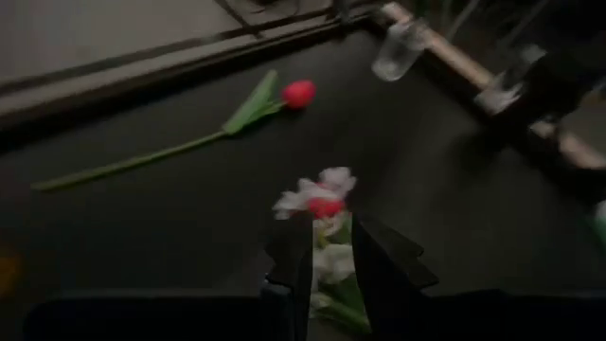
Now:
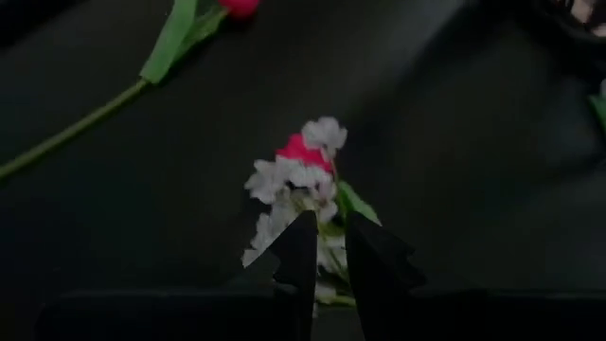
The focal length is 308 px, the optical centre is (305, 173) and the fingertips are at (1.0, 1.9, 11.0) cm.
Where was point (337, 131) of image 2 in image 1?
[349, 177]
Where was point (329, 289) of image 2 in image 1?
[325, 296]
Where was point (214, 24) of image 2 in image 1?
[276, 108]
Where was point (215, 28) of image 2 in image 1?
[276, 110]
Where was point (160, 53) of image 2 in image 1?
[237, 118]
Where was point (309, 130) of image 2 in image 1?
[327, 173]
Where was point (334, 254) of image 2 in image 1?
[333, 260]
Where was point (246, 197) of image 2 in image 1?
[272, 216]
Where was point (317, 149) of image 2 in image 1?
[331, 185]
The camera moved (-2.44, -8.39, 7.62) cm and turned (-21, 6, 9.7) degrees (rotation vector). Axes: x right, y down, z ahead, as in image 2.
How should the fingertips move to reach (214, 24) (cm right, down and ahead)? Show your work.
In image 1: (276, 108)
Lens distortion: small
Corrected for the turn = (276, 108) rotated by (21, -6, -9.7) degrees = (212, -18)
Disparity in y = -18 - 24 = -42 px
Pixels from centre = -18 - 173 = -191 px
Depth = (focal length · move down - pixels from centre · move ahead) / disparity = (308 · (-8.39) - (-191) · 7.62) / (-42) = (-2584.12 - (-1455.42)) / (-42) = -1128.7 / (-42) = 26.9 cm
Right of the camera ≈ -8.0 cm
Down from the camera ≈ -13.2 cm
Offset = (right, down, depth) - fingertips = (-8.0, -13.2, 26.9) - (1.0, 1.9, 11.0) = (-9.0, -15.1, 15.9) cm
Between the fingers? no
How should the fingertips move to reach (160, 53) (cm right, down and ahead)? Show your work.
In image 1: (237, 118)
Lens distortion: small
Corrected for the turn = (237, 118) rotated by (21, -6, -9.7) degrees = (169, 2)
Disparity in y = 2 - 53 = -51 px
Pixels from centre = 2 - 173 = -171 px
Depth = (focal length · move down - pixels from centre · move ahead) / disparity = (308 · (-8.39) - (-171) · 7.62) / (-51) = (-2584.12 - (-1303.02)) / (-51) = -1281.1 / (-51) = 25.1 cm
Right of the camera = (x - centre x) · depth / focal length = (160 - 305) · 25.1 / 308 = -11.8 cm
Down from the camera = (y - centre y) · depth / focal length = (53 - 173) · 25.1 / 308 = -9.8 cm
Offset = (right, down, depth) - fingertips = (-11.8, -9.8, 25.1) - (1.0, 1.9, 11.0) = (-12.8, -11.7, 14.1) cm
Between the fingers? no
